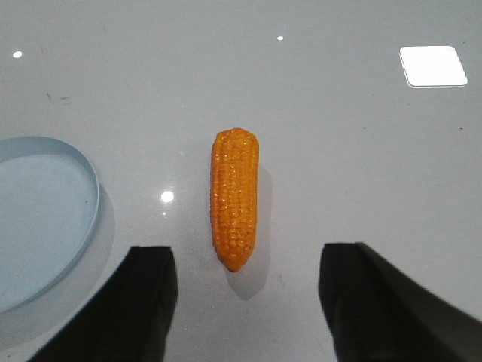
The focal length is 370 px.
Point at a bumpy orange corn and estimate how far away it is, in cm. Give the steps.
Location: (235, 156)
Edge pixels: (231, 271), (236, 128)
Size in pixels = sqrt((236 - 231)**2 + (271 - 128)**2) = 143 px
True size ~ 13.1 cm
Depth = focal length * true size / size in pixels = 370 * 13.1 / 143 = 33.9 cm
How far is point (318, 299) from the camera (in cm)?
30.1
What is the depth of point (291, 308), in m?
0.30
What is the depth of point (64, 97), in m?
0.44
